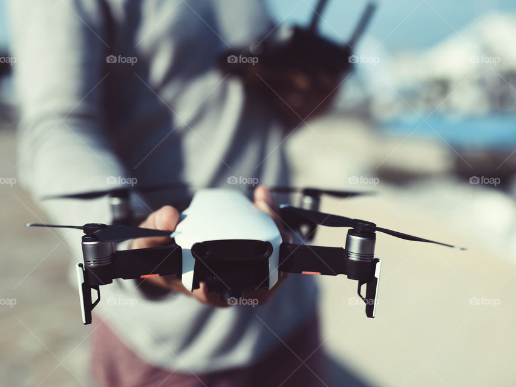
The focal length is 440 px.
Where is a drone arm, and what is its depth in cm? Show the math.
Position in the image: (313, 259)
Opposite edges: (279, 256), (347, 263)
Apparent size = sqrt((347 - 279)**2 + (263 - 256)**2) = 68 px
Real size ~ 4.2 cm
Distance = focal length * real size / apparent size = 440 * 4.2 / 68 = 27.2 cm
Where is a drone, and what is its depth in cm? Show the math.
Position in the image: (228, 247)
Opposite edges: (29, 226), (458, 247)
Apparent size = sqrt((458 - 29)**2 + (247 - 226)**2) = 430 px
Real size ~ 25.5 cm
Distance = focal length * real size / apparent size = 440 * 25.5 / 430 = 26.1 cm
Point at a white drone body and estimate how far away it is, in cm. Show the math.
Position in the image: (224, 227)
Opposite edges: (178, 225), (278, 229)
Apparent size = sqrt((278 - 178)**2 + (229 - 225)**2) = 100 px
Real size ~ 6.1 cm
Distance = focal length * real size / apparent size = 440 * 6.1 / 100 = 26.8 cm
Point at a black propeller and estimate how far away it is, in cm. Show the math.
Position in the image: (351, 224)
Opposite edges: (280, 208), (463, 248)
Apparent size = sqrt((463 - 280)**2 + (248 - 208)**2) = 187 px
Real size ~ 12.0 cm
Distance = focal length * real size / apparent size = 440 * 12.0 / 187 = 28.2 cm
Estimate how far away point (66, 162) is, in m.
0.341
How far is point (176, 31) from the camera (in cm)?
39.6
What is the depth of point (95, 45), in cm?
37.7
